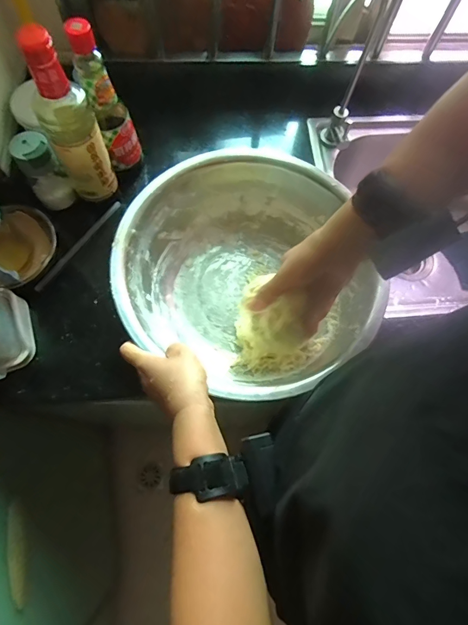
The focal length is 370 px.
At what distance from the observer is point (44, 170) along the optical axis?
521 millimetres

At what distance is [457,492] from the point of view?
15.9 centimetres

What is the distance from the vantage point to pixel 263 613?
0.28m

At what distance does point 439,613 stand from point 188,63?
77.8 cm

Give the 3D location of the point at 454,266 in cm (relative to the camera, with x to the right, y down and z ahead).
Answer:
(49.1, -10.4, 82.5)

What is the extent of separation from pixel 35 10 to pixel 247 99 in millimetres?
357

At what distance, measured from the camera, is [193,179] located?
521mm

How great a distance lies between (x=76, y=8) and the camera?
0.56m

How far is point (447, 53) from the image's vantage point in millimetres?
700

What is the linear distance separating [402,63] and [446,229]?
0.54m

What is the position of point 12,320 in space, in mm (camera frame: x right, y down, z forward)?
(-299, 11, 500)

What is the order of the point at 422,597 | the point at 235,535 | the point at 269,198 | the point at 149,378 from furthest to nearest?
the point at 269,198, the point at 149,378, the point at 235,535, the point at 422,597

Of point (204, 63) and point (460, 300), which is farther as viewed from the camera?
point (204, 63)

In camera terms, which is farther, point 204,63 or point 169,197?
point 204,63

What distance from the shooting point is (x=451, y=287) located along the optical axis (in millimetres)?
790

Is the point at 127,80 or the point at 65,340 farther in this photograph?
the point at 127,80

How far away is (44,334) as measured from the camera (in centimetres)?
52.7

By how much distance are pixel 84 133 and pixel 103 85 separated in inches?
3.04

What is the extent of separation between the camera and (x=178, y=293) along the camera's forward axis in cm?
55.1

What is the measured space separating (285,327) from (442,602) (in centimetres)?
30.9

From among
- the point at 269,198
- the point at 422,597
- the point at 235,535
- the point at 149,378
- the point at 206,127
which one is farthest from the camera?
the point at 206,127

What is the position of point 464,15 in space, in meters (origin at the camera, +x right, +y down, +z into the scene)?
(0.765, -0.985, 1.228)

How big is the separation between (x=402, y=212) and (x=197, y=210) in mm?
317
